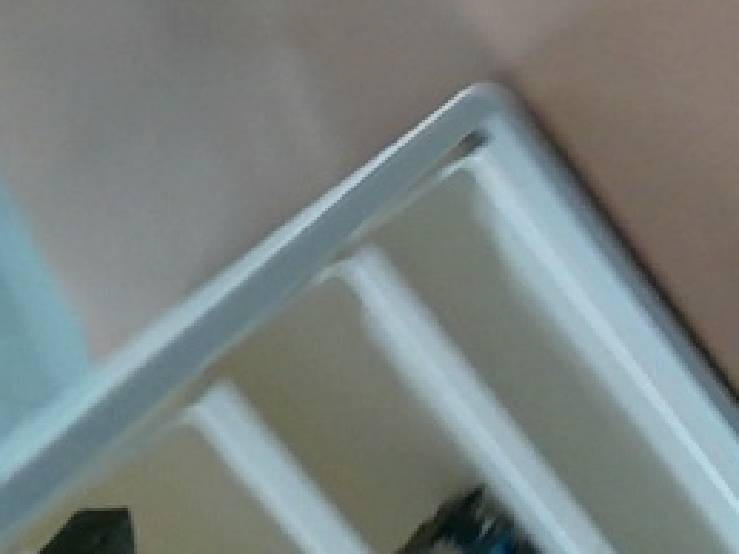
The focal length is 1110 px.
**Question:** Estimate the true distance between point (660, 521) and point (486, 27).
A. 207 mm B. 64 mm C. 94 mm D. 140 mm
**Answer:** A. 207 mm

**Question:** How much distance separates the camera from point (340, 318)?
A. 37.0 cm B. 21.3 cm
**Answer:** A. 37.0 cm

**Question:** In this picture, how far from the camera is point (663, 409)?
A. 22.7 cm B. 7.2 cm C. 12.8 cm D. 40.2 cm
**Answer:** D. 40.2 cm

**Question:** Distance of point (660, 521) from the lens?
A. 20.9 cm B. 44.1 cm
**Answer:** B. 44.1 cm

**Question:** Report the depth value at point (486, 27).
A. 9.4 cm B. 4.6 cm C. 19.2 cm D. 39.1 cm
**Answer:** D. 39.1 cm

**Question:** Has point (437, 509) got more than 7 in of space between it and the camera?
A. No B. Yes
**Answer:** B. Yes

